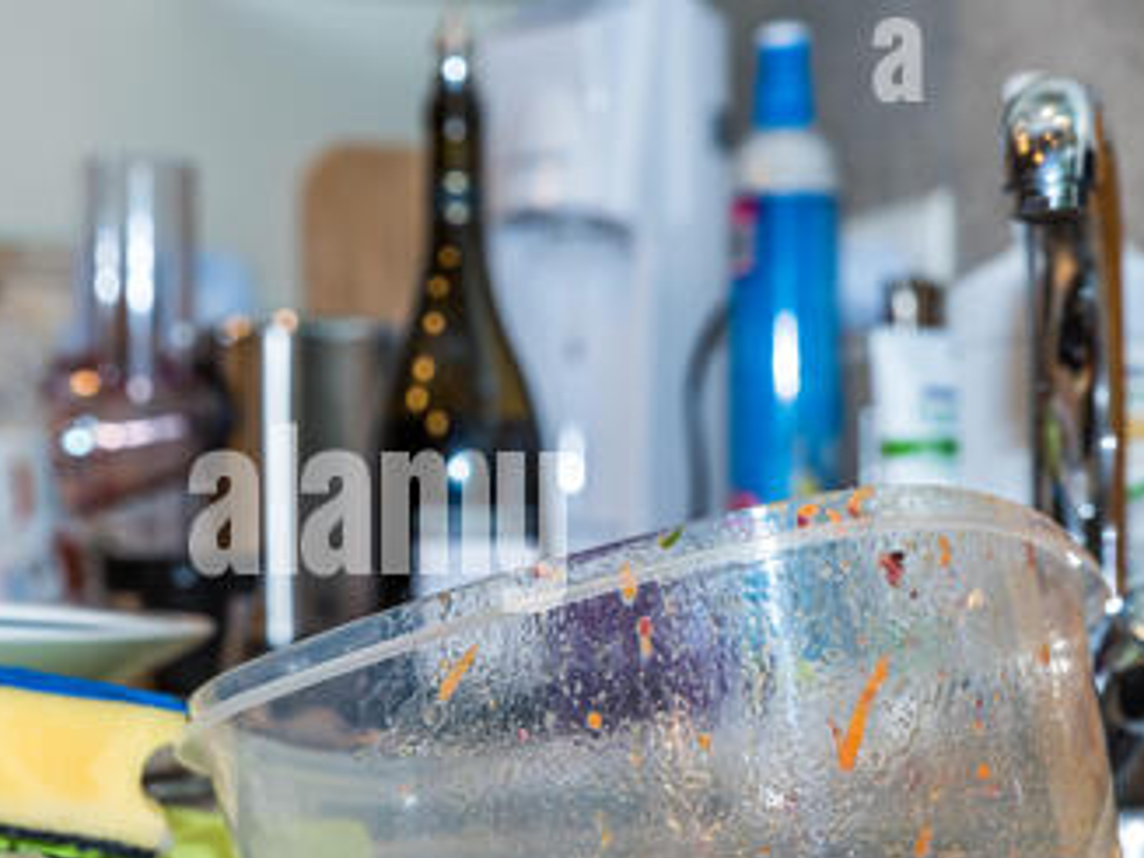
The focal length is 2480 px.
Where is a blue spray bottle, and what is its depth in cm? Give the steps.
Position in the image: (785, 288)
Edges: (781, 499), (785, 22)
Span in the image = √((785 - 781)² + (499 - 22)²) = 477 px
Physical span ≈ 20.1 cm
Distance from the camera = focal length · physical span / span in the image = 2480 · 20.1 / 477 = 104.5 cm
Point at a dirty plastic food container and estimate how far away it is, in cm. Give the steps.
Position in the image: (694, 747)
Edges: (218, 789), (1093, 705)
Span in the image = √((1093 - 218)² + (789 - 705)²) = 879 px
Physical span ≈ 23.3 cm
Distance from the camera = focal length · physical span / span in the image = 2480 · 23.3 / 879 = 65.7 cm
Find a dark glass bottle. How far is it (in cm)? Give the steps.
Position in the image: (460, 369)
Edges: (453, 19), (467, 579)
Span in the image = √((467 - 453)² + (579 - 19)²) = 560 px
Physical span ≈ 26.1 cm
Distance from the camera = focal length · physical span / span in the image = 2480 · 26.1 / 560 = 115.6 cm
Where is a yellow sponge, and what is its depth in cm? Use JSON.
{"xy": [57, 758], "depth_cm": 76.2}
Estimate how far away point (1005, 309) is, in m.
1.00
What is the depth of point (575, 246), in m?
1.17
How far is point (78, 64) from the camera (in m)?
1.45
